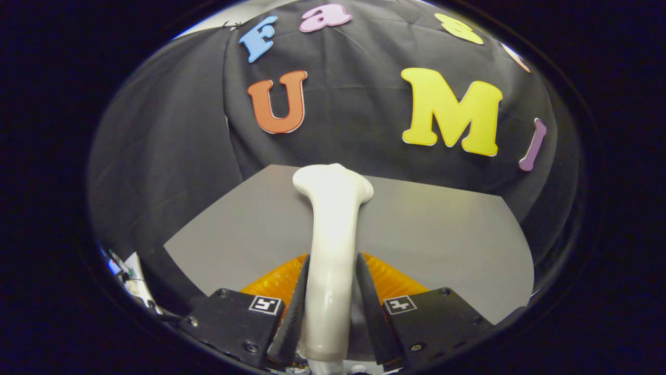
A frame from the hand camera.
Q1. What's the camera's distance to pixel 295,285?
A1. Approximately 9.4 cm.

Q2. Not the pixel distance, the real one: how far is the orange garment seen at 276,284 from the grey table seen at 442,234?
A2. Around 18.2 cm.

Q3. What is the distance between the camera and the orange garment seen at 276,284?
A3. I'd say 9.2 cm.

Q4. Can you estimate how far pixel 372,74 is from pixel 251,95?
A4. That's roughly 49.8 cm.

